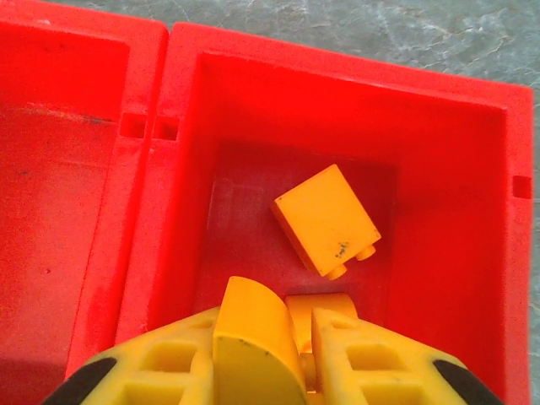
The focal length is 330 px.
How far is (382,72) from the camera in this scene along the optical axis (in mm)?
105

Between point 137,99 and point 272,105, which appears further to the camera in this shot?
point 272,105

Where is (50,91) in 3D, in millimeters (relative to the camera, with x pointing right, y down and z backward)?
(-97, -47, -142)

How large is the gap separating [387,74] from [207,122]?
0.067 metres

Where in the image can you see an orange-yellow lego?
[325, 308]

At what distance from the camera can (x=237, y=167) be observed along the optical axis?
173mm

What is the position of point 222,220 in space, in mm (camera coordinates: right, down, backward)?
(-26, 11, -169)

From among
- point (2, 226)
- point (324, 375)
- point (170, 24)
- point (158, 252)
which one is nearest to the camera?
point (324, 375)

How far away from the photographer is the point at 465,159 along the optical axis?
0.396 feet

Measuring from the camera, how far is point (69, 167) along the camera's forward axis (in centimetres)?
16.5

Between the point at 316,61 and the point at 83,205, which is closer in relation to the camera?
the point at 316,61

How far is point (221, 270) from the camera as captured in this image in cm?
16.6

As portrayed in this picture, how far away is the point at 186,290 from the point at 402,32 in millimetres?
187

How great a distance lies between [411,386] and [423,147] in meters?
0.107

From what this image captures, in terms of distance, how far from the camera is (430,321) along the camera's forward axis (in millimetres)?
132

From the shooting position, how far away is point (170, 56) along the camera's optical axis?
97 mm

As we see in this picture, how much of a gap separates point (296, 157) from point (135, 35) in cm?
9.8

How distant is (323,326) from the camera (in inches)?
3.07
